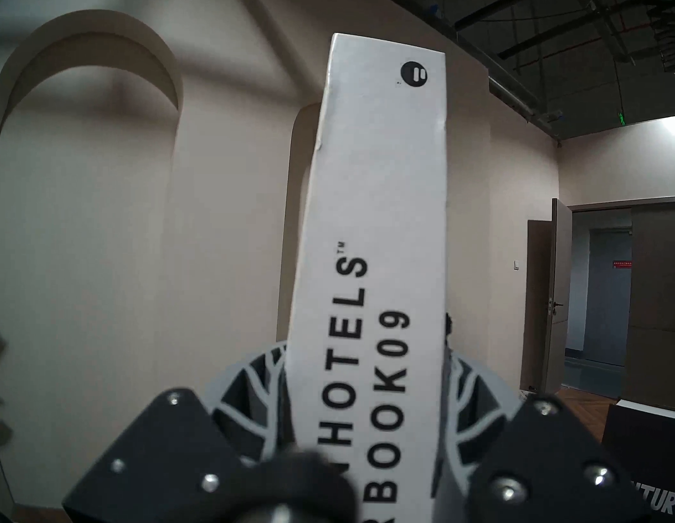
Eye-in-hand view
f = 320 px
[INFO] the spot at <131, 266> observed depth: 1.30 m
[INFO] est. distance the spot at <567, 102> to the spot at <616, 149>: 2.25 m
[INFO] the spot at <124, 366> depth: 1.28 m
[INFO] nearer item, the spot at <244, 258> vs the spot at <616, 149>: The spot at <244, 258>
